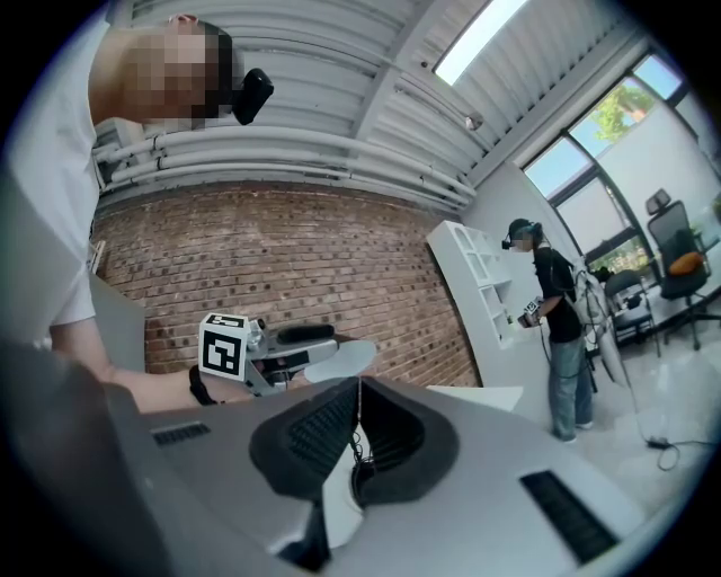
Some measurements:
Query: Quick sanity check: the point at column 456, row 246 more than 200 centimeters out from the camera? Yes or no?
Result: no
Query: Quick sanity check: the point at column 353, row 212 more than 60 centimeters out from the camera? Yes or no?
Result: yes
Query: Quick sanity check: the point at column 462, row 305 more than 90 centimeters out from the camera? Yes or no?
Result: yes
